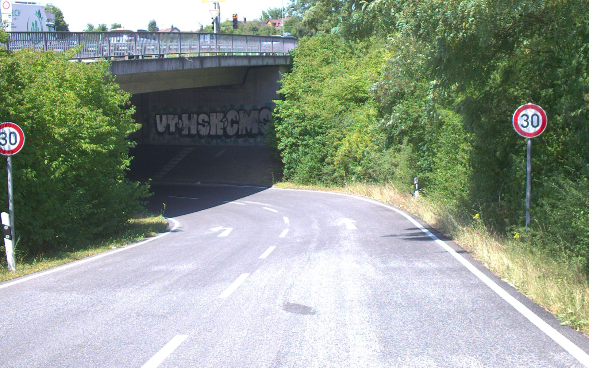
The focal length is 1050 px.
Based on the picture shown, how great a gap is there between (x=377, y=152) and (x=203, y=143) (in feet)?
65.0

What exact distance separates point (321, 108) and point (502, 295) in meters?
37.5

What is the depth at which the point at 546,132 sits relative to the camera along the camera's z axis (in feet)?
60.5

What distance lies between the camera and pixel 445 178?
3247cm

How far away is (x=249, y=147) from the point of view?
193 ft

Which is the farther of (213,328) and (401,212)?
(401,212)

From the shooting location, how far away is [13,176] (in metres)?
20.5

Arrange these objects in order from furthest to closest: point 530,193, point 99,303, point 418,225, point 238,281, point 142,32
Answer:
point 142,32, point 418,225, point 530,193, point 238,281, point 99,303

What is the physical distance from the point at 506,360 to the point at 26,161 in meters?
15.3

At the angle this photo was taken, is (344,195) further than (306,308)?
Yes

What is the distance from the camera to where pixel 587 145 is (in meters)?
16.5

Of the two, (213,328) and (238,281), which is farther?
(238,281)

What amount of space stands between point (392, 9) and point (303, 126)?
35.1m

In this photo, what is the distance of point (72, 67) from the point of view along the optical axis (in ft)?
93.6

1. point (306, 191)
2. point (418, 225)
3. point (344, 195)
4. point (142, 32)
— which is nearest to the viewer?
point (418, 225)

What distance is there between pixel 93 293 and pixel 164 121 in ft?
171

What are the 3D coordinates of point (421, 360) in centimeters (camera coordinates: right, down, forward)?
(102, 142, 834)

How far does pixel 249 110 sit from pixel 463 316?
50421 millimetres

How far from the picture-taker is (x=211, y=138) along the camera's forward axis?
6287cm

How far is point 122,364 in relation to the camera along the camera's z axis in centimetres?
846

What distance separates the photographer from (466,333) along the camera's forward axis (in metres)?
9.79

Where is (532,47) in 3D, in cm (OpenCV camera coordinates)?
(540, -298, 2370)

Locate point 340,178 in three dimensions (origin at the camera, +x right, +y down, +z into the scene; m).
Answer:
(2.23, -0.06, 48.29)
